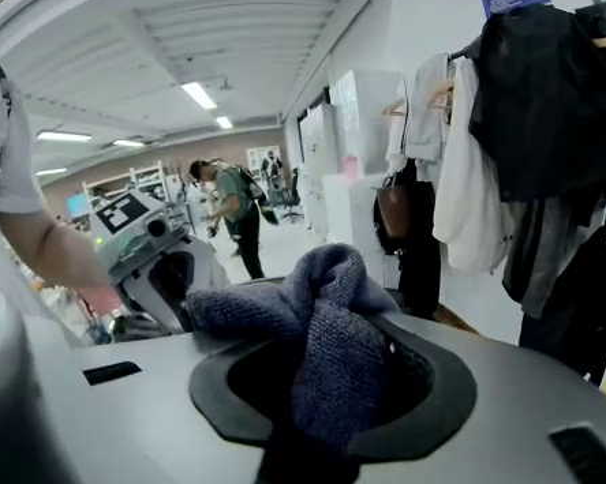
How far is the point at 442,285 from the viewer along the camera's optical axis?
117.2 cm

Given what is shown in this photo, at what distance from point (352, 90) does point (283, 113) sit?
4270 millimetres

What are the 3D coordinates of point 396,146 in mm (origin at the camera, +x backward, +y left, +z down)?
(-845, -438, -450)

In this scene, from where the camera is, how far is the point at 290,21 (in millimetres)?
1423

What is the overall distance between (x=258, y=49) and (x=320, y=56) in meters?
0.791

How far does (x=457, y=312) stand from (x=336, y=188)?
3.775ft

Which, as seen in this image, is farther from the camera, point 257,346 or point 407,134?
point 407,134

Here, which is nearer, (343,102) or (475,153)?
(475,153)

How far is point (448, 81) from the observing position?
42.6cm

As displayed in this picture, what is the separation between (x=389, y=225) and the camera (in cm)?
101.0

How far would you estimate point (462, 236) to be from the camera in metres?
0.556

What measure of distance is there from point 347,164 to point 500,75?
3.150 ft

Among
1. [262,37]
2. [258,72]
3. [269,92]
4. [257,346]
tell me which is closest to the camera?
[257,346]

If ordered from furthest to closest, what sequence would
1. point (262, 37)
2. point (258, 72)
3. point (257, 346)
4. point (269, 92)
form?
1. point (269, 92)
2. point (258, 72)
3. point (262, 37)
4. point (257, 346)

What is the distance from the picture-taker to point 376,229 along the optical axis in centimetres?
125.6

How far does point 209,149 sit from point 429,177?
5.291 m

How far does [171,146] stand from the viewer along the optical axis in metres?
4.622

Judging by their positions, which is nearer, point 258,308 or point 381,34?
point 258,308

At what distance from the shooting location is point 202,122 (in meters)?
4.497

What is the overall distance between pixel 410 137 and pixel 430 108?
0.191 metres

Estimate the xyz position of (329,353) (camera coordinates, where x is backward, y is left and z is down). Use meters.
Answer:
(-0.083, -0.010, 0.047)

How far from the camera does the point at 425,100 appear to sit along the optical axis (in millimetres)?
578

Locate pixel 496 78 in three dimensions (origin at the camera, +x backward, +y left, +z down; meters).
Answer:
(-0.268, -0.459, -0.388)
